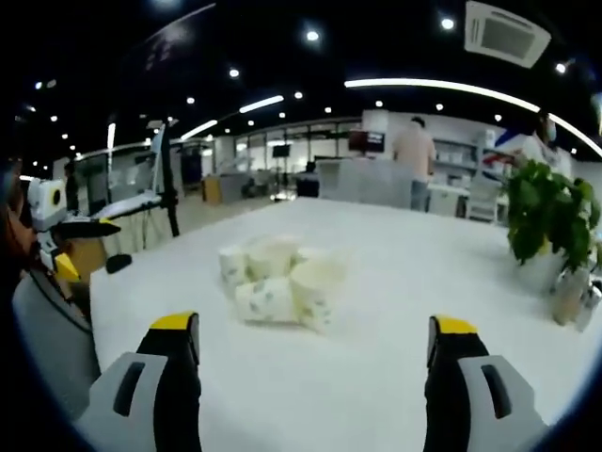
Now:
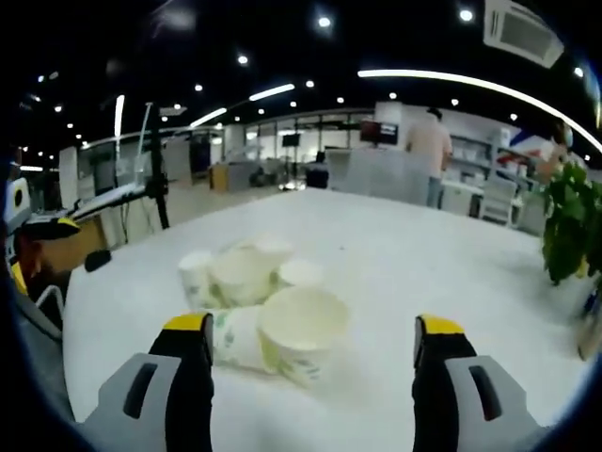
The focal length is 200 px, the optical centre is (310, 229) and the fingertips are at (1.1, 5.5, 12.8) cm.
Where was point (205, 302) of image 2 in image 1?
[241, 281]
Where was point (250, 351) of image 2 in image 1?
[284, 307]
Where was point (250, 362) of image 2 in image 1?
[283, 316]
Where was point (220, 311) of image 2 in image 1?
[257, 282]
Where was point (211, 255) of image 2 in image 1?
[241, 247]
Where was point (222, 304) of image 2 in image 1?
[253, 282]
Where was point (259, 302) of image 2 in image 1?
[285, 275]
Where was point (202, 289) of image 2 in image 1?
[239, 271]
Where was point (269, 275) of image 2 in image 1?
[289, 260]
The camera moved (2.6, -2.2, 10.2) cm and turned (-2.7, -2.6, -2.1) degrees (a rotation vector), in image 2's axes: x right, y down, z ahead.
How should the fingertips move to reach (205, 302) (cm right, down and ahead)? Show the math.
In image 1: (241, 281)
Lens distortion: too large to triangulate
Depth: about 21.0 cm
Right of the camera: about -12.9 cm
Down from the camera: about 9.0 cm
Offset = (right, down, depth) - fingertips = (-12.9, 9.0, 21.0) - (1.1, 5.5, 12.8) = (-14.0, 3.5, 8.2) cm
Between the fingers? no
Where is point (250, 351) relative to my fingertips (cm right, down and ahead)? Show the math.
In image 1: (284, 307)
Lens distortion: too large to triangulate
Depth: about 14.2 cm
Right of the camera: about -5.1 cm
Down from the camera: about 10.4 cm
Offset = (right, down, depth) - fingertips = (-5.1, 10.4, 14.2) - (1.1, 5.5, 12.8) = (-6.2, 4.9, 1.4) cm
Between the fingers? no
